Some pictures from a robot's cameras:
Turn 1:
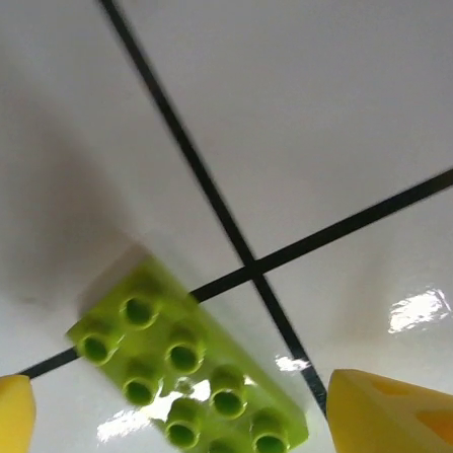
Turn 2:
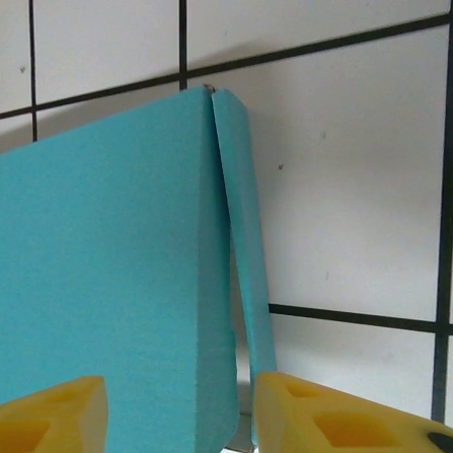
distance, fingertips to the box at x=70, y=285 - 86 mm
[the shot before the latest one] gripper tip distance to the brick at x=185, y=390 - 14 mm
